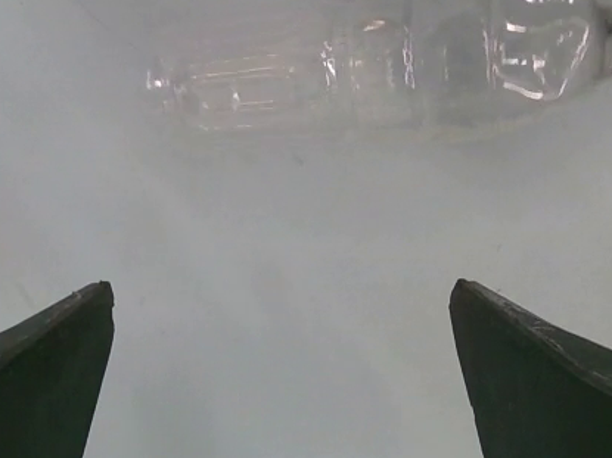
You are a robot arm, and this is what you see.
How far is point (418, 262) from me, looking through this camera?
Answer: Roughly 0.353 m.
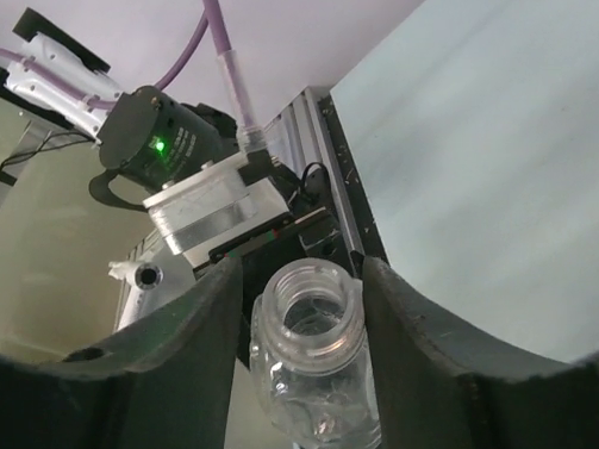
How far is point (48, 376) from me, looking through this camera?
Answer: Roughly 0.042 m.
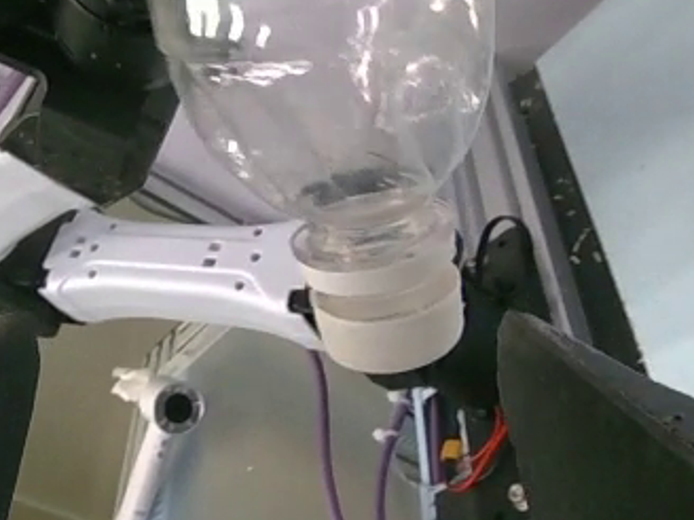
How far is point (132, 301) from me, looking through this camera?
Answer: Roughly 0.488 m.
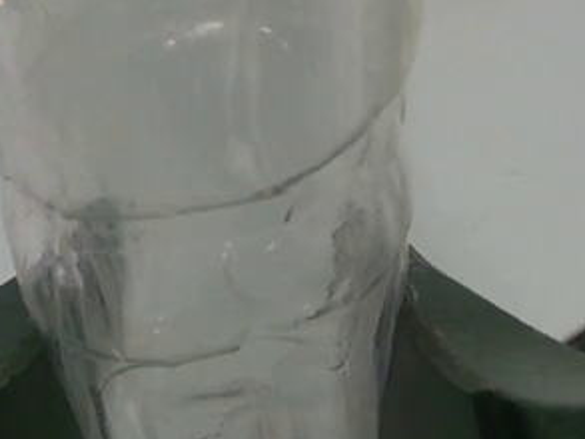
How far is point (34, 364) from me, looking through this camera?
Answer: Roughly 0.086 m.
